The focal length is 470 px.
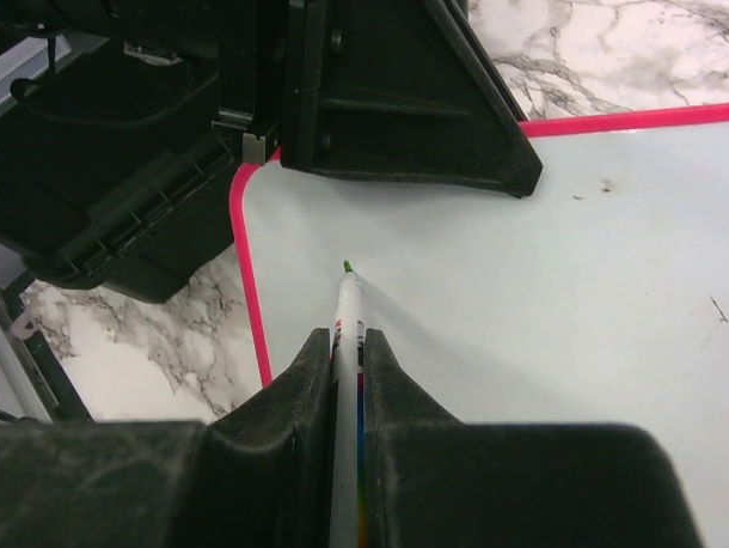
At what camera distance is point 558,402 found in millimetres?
188

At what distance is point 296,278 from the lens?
19.2cm

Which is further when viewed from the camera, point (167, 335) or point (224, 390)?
point (167, 335)

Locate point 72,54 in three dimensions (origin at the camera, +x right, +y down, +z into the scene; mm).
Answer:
(-163, -122, 263)

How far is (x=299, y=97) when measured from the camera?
13.5 cm

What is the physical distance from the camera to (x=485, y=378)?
191 mm

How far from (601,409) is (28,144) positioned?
333 mm

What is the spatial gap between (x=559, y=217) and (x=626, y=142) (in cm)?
3.1

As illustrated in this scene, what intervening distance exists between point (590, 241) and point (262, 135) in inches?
4.59

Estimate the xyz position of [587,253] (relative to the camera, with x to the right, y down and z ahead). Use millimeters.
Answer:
(80, -7, 166)

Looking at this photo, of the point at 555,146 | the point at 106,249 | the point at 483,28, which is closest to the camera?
the point at 555,146

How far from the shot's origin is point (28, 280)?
20.35 inches

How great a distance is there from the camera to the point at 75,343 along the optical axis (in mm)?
449

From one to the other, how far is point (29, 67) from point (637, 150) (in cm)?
31.2

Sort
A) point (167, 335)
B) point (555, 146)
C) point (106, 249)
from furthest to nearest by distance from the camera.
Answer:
point (167, 335) > point (106, 249) > point (555, 146)

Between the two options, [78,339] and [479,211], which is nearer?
[479,211]

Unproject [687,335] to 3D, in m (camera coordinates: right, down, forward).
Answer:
(0.118, 0.022, 0.167)

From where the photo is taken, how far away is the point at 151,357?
0.42 m

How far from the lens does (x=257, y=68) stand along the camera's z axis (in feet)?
0.41

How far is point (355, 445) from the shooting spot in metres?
0.10

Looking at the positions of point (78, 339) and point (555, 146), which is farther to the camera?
point (78, 339)

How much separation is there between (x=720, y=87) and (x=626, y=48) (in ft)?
0.27

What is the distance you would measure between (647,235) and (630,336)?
3.9cm
